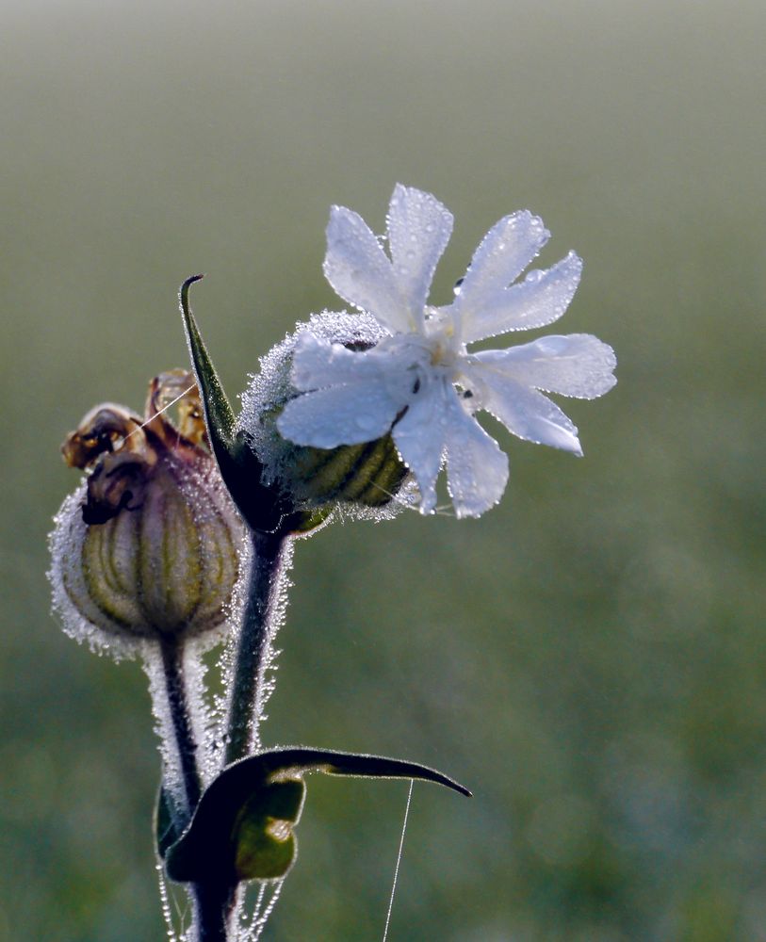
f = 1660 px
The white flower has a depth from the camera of 128 mm.
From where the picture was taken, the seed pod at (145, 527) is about 150 mm away.
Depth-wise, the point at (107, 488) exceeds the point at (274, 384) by 21 mm.
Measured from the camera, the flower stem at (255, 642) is 138 mm away.
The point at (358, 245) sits 125 mm from the camera.
